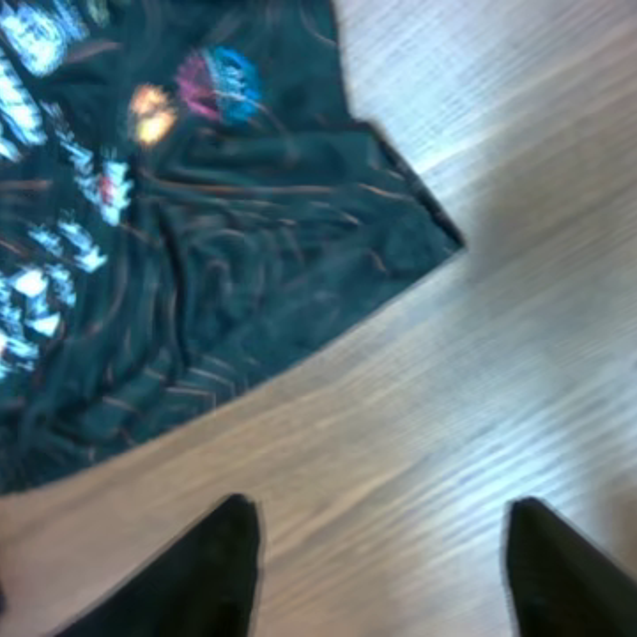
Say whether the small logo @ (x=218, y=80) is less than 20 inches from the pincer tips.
Yep.

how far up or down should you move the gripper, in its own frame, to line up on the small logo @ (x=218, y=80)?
Up 2.3 inches.

